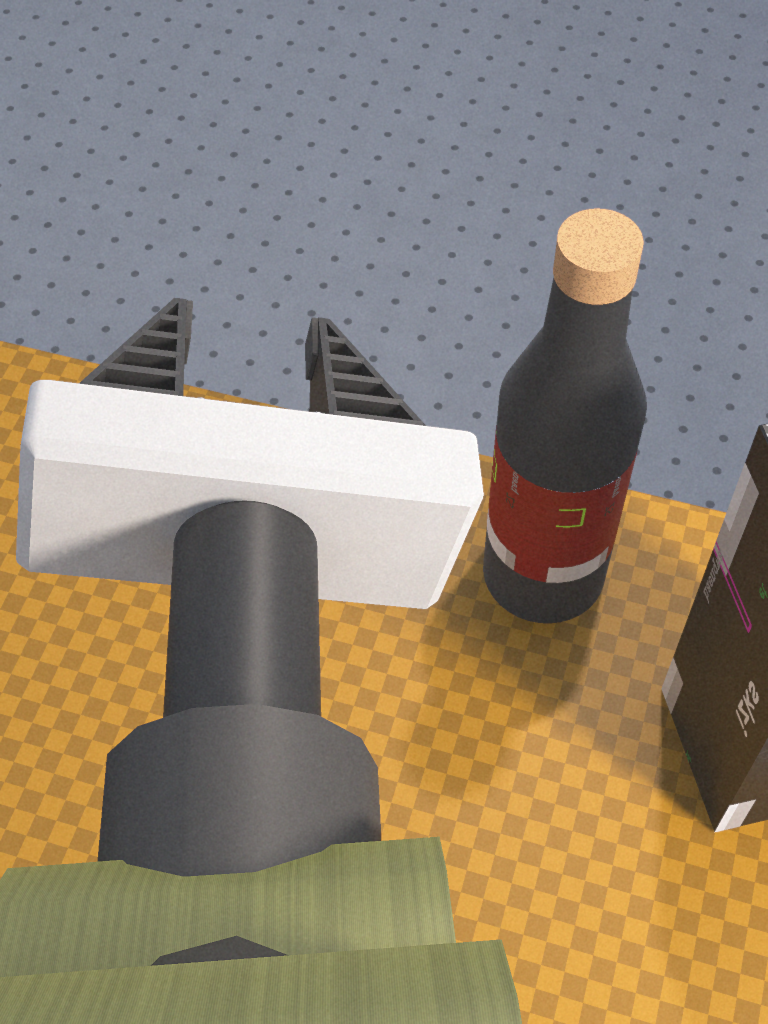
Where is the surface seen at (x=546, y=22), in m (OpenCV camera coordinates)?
(0.271, -0.816, 2.289)

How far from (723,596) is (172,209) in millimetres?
1675

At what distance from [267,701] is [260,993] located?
0.130 meters

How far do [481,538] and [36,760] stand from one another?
0.780 feet

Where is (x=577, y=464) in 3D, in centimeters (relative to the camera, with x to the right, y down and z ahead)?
(7.7, -1.9, 54.6)

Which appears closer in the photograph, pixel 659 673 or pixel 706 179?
pixel 659 673

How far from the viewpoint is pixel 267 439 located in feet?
1.252

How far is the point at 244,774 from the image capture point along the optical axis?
1.015 feet

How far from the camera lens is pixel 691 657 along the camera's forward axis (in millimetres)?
586

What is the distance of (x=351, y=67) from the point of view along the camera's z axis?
2.235 m

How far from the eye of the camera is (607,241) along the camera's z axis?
0.480 m

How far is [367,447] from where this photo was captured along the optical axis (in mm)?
388

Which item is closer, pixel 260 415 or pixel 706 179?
pixel 260 415

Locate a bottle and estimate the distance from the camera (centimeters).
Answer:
[568, 430], 53.5 centimeters

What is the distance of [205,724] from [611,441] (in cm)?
27.0

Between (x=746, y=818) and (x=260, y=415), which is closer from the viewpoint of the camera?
(x=260, y=415)

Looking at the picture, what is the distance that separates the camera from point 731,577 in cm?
51.9

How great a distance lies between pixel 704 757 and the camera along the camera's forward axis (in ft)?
1.955
